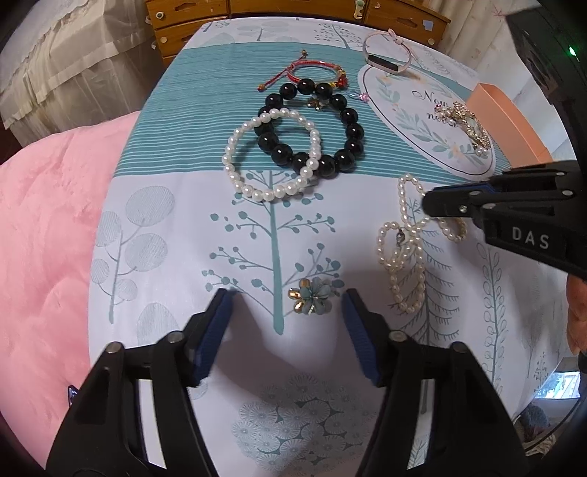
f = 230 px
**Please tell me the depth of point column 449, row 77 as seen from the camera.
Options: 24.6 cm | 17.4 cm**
24.6 cm

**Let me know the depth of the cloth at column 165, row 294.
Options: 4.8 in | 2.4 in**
4.8 in

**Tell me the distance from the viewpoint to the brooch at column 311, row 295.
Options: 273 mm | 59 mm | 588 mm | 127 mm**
127 mm

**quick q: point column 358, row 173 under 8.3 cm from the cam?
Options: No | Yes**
No

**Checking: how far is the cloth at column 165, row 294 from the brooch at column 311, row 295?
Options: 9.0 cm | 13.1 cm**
9.0 cm

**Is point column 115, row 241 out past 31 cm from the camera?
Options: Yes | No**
No

